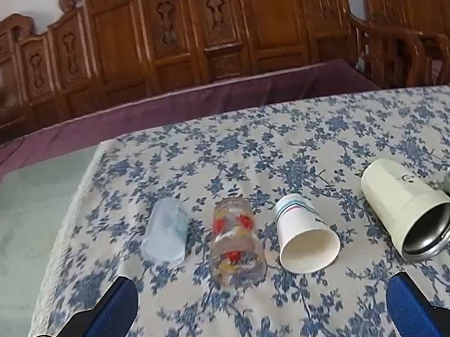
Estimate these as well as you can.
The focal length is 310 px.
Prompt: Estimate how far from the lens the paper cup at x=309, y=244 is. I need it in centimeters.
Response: 34.7 cm.

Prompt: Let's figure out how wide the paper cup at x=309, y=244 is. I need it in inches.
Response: 2.4 in.

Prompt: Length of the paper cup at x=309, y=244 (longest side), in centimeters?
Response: 9.1 cm.

